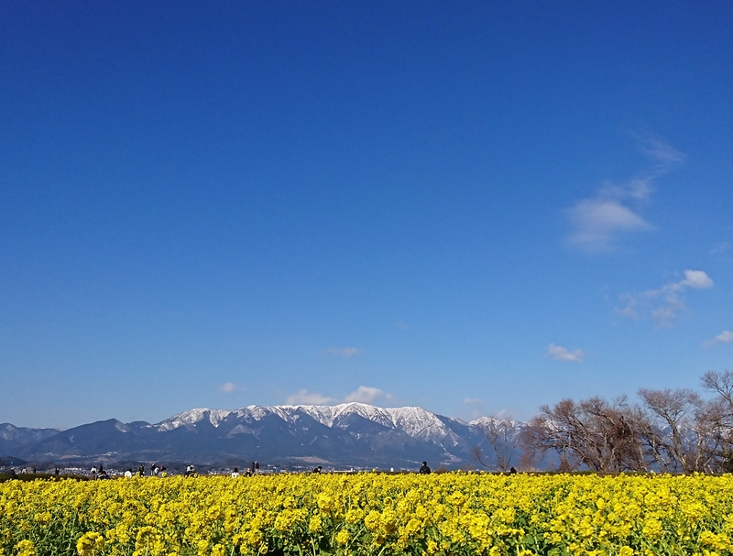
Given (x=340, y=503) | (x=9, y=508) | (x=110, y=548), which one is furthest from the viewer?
(x=9, y=508)

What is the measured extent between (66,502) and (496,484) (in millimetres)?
10527

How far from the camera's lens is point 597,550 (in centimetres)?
611

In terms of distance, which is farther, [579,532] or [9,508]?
[9,508]

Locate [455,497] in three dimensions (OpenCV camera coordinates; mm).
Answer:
(1130, 2781, 7762)

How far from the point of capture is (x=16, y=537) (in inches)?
384

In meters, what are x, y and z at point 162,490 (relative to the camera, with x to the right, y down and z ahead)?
(-5.31, 5.54, 16.00)

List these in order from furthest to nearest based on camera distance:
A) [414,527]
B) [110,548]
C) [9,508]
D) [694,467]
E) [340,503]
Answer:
[694,467] → [9,508] → [340,503] → [110,548] → [414,527]

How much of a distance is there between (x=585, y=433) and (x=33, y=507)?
6799cm

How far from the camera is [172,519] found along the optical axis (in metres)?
9.04

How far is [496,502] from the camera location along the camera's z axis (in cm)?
977

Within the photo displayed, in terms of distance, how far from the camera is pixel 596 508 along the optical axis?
1130 centimetres

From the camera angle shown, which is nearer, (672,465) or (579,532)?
(579,532)

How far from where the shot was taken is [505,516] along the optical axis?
7371mm

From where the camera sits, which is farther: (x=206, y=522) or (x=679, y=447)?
(x=679, y=447)

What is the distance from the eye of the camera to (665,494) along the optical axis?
30.2 feet

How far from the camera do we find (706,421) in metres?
61.8

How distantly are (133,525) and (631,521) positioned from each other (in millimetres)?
7191

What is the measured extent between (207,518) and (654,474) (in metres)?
25.6

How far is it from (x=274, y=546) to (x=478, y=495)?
7.90m

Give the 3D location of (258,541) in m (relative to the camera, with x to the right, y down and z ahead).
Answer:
(-1.16, 2.84, 6.61)

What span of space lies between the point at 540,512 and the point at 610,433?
63.5m

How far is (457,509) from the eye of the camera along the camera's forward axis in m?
7.78
